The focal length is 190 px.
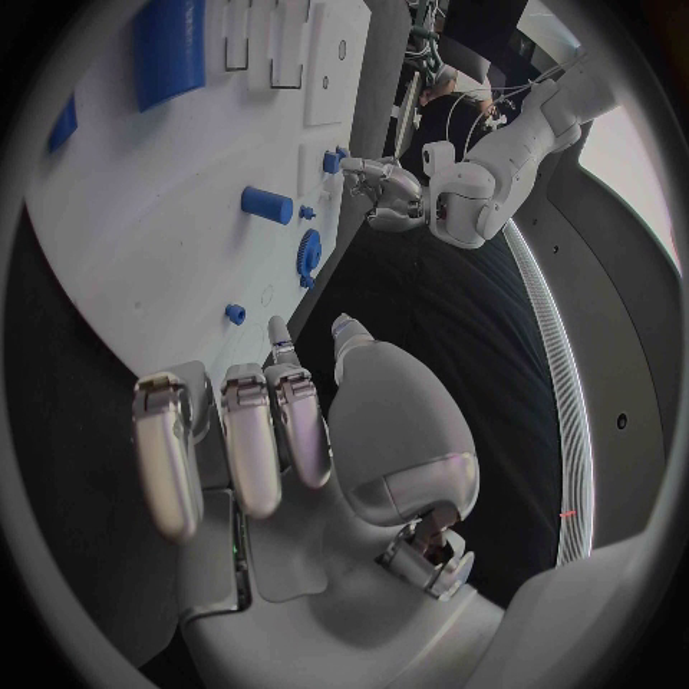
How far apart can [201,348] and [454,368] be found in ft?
3.159

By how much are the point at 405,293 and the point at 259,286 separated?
0.921 metres

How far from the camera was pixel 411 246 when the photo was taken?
4.071 feet

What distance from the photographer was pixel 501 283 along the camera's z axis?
1448 millimetres

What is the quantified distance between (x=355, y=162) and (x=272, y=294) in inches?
7.46

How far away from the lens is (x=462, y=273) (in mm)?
1268

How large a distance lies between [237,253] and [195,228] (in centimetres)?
4.8

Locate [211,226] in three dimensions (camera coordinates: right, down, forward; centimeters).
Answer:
(-8.3, -6.3, 10.2)

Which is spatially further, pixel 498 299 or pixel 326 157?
pixel 498 299

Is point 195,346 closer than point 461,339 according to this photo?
Yes

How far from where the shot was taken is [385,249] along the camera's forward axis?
1.137m

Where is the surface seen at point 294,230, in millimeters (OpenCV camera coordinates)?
(-55, -117, 225)

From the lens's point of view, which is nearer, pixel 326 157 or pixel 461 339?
pixel 326 157

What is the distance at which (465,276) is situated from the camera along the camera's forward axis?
1260mm

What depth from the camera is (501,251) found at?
6.153 ft

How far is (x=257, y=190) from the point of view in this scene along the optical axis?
4.59 inches

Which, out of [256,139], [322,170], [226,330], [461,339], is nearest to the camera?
[256,139]

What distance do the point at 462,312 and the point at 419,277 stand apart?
322 millimetres

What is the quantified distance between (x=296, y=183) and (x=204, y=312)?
15.3 cm

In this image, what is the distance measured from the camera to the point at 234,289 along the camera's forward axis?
15.0 centimetres

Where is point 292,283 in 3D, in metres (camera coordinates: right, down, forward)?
(-0.068, -0.074, 0.277)

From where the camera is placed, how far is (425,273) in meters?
1.125

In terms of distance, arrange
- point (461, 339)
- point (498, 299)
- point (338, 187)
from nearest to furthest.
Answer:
1. point (338, 187)
2. point (461, 339)
3. point (498, 299)
